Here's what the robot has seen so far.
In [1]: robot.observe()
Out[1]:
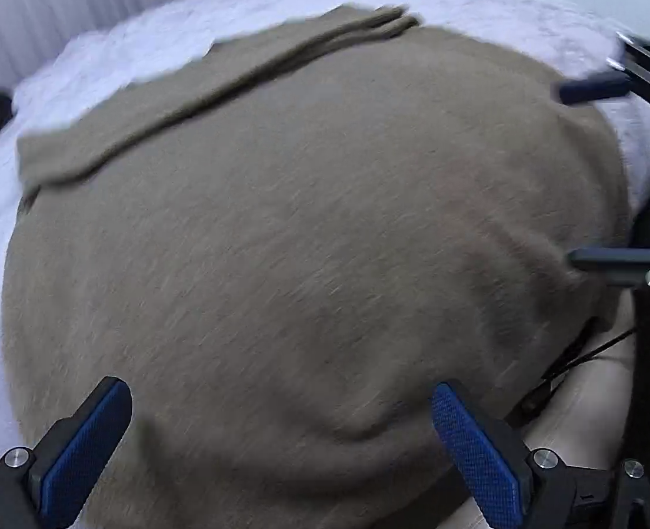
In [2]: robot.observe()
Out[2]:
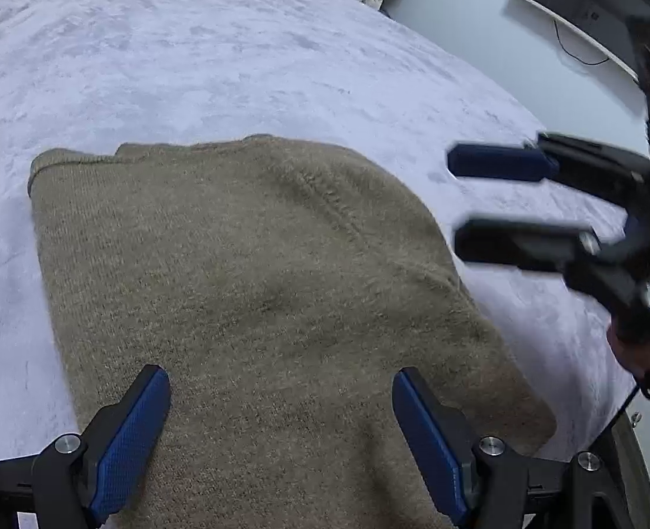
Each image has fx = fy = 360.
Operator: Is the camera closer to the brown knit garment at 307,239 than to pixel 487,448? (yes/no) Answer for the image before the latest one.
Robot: no
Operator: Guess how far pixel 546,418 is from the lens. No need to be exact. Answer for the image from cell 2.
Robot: roughly 156 mm
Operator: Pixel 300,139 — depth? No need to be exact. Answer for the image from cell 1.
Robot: roughly 181 mm
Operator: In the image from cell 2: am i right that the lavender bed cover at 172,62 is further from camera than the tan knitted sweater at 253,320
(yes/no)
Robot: yes
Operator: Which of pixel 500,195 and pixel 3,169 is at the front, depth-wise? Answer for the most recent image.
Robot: pixel 3,169
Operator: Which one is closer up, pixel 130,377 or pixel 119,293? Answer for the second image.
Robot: pixel 130,377
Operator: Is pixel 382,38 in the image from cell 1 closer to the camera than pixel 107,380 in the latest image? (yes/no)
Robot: no
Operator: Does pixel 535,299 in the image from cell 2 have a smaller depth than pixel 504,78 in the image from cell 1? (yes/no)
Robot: no
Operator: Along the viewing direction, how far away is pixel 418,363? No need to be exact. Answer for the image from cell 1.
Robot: roughly 110 mm
